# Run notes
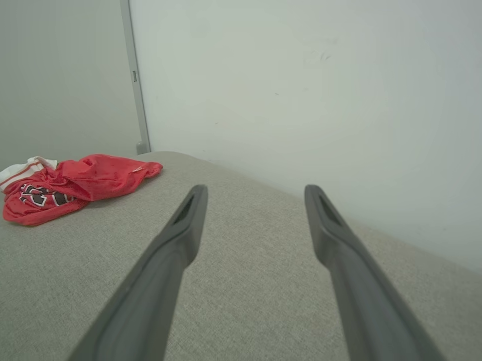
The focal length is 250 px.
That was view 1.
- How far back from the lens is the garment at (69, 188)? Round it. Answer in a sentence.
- Its depth is about 15 inches.
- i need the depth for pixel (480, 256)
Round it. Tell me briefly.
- Close to 17 inches.
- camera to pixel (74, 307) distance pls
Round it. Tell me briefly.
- 10 inches, roughly.
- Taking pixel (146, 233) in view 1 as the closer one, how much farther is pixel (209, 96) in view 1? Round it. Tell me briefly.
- Roughly 15 inches.
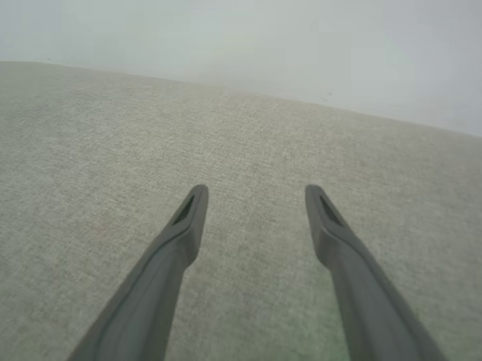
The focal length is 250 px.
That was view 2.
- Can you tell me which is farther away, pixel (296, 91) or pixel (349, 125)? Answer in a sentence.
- Pixel (296, 91) is further.
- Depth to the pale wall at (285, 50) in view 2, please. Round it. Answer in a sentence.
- Its depth is about 15 inches.
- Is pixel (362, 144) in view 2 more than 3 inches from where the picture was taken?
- Yep.
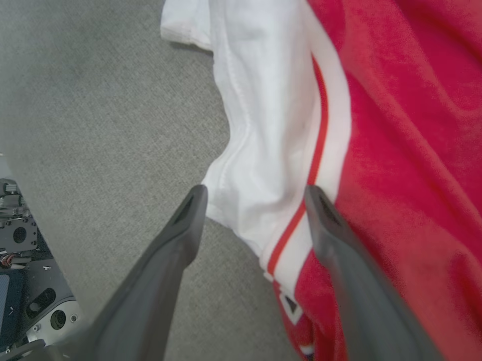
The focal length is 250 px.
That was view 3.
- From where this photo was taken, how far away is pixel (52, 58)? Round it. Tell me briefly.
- Maybe 7 inches.
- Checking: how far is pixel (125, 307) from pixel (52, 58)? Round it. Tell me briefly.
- About 8 inches, straight-line.
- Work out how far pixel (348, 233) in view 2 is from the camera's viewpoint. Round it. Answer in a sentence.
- It's 3 inches away.
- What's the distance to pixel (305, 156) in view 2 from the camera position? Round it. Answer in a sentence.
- I'd say 7 inches.
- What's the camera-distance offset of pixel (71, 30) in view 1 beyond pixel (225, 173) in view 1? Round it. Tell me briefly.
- About 7 inches further away.
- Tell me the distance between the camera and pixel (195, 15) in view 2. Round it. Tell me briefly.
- Depth: 16 inches.
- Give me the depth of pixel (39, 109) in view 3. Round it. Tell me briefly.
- Depth: 7 inches.
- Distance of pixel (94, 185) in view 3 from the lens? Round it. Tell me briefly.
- 6 inches, roughly.
